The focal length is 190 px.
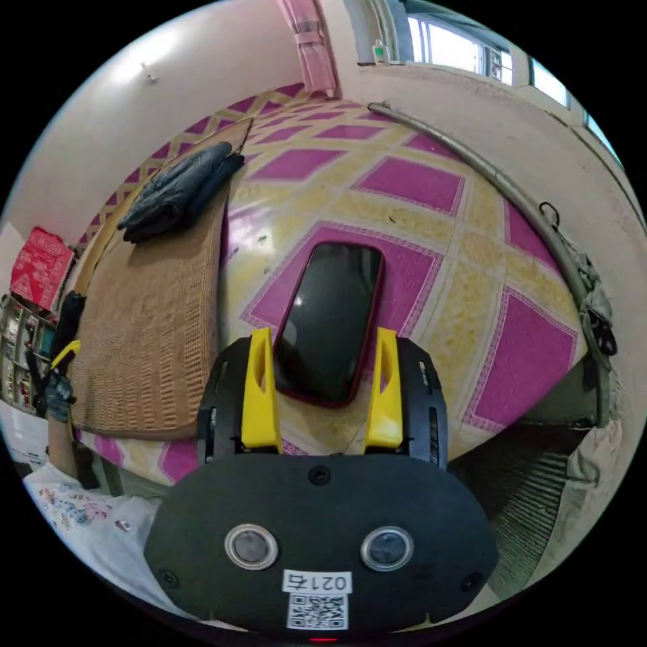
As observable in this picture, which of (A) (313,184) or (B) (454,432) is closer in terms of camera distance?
(B) (454,432)

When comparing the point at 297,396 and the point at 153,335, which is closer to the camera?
the point at 297,396

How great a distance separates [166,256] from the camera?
300mm

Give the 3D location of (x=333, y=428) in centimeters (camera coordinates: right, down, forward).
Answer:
(0.7, 9.6, 17.2)

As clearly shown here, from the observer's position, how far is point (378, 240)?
0.232m

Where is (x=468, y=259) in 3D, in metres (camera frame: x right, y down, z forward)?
(0.191, -0.095, 0.204)

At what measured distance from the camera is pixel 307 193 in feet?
0.959

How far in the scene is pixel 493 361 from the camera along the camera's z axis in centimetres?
16.2

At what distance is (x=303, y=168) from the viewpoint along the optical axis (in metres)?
0.330

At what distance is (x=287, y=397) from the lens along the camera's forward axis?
0.187 meters

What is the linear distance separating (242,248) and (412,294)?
256 millimetres

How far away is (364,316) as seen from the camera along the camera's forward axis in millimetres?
182

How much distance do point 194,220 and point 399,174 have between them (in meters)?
0.438

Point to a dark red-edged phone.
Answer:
[331, 317]

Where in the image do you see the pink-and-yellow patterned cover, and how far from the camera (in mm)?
(417, 182), 266 mm

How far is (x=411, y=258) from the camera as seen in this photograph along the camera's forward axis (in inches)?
8.53

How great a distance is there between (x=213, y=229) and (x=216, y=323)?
0.650ft

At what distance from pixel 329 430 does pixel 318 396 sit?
4.0 centimetres

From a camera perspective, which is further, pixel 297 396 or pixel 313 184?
pixel 313 184
